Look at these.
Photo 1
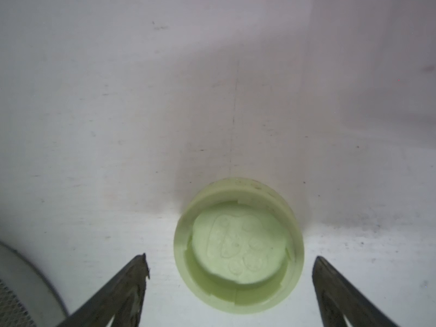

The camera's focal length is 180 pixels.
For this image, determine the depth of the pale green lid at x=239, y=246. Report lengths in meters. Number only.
0.118
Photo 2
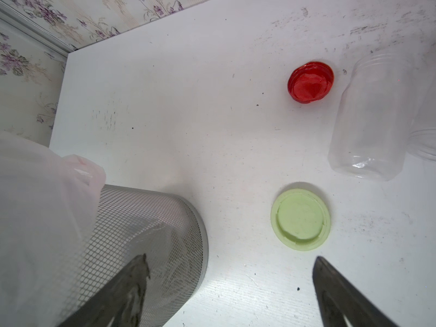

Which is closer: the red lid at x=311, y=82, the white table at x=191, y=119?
red lid
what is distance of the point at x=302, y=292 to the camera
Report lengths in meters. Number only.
0.248
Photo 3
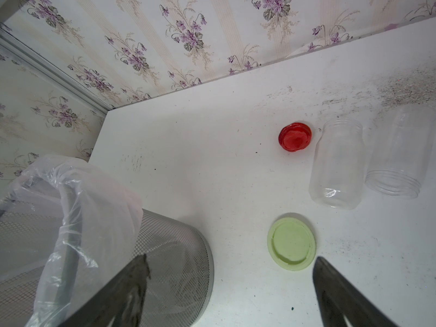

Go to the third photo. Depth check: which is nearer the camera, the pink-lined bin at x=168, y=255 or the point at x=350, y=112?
pink-lined bin at x=168, y=255
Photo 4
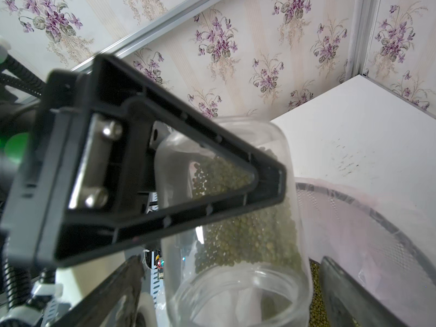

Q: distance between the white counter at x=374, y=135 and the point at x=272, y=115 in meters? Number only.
0.344
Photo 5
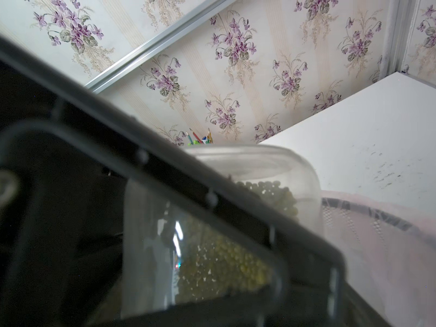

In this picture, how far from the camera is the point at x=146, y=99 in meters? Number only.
0.559
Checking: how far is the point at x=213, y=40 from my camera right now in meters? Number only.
0.479
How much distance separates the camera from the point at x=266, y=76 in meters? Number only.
0.557
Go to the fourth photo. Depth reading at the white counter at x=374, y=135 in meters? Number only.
0.480
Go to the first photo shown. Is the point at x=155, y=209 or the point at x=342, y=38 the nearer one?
point at x=342, y=38
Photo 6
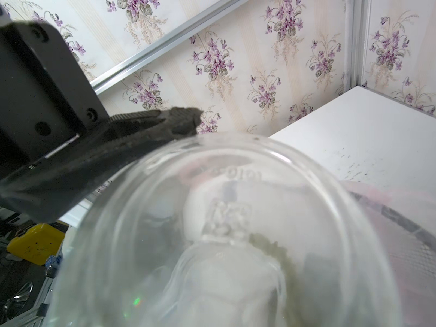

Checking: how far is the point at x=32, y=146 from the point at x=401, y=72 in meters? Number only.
0.772
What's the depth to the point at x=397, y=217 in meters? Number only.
0.129
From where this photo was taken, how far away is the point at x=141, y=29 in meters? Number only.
0.463
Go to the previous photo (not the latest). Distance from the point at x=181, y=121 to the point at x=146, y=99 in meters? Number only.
0.119
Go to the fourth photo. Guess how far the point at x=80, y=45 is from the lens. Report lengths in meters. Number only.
0.467
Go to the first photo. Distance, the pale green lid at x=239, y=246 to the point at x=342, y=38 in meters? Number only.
0.126
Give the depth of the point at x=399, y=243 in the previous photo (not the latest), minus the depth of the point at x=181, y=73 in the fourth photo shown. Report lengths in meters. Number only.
-0.422
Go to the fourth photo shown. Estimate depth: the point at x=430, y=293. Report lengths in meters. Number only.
0.129
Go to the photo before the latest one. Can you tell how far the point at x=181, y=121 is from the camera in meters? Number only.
0.619
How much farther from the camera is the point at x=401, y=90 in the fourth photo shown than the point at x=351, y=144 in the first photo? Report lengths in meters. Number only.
0.425
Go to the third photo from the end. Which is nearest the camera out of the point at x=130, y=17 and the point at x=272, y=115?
point at x=130, y=17
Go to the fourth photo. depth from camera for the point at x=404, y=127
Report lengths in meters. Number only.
0.459
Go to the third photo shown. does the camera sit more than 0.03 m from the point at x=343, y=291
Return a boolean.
True
